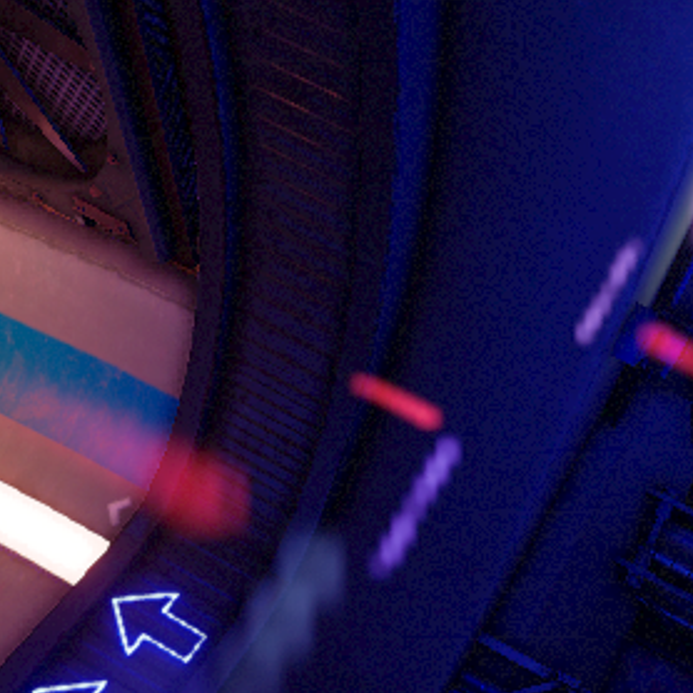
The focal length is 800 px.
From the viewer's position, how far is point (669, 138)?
22.1 ft

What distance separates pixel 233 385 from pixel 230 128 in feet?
12.6

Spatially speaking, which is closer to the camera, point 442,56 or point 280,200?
point 442,56

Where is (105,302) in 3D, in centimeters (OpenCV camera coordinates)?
(-334, -60, 1281)

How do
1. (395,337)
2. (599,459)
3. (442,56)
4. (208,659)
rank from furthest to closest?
(599,459), (208,659), (395,337), (442,56)

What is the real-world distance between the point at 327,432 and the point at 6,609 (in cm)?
557

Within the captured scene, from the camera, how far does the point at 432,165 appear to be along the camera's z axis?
8763mm

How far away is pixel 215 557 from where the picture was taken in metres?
12.2

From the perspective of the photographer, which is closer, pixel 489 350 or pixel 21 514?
pixel 489 350

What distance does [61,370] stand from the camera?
45.4 ft

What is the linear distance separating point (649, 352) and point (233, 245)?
17.6 ft

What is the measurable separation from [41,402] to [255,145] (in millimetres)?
6673

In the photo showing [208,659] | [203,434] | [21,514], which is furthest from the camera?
[21,514]

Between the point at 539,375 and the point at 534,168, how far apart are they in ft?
9.08

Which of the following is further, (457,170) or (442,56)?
(457,170)

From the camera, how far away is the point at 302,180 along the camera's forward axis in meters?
9.35

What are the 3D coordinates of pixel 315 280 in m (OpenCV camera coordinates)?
(-0.30, -0.79, 10.19)

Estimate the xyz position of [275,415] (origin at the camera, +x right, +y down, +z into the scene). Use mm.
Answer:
(-886, 980, 11577)

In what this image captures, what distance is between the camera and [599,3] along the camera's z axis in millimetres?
6270

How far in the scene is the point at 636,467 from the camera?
18846 millimetres

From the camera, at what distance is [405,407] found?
1092 cm

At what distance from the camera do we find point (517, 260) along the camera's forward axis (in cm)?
888

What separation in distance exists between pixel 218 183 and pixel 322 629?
6218 millimetres
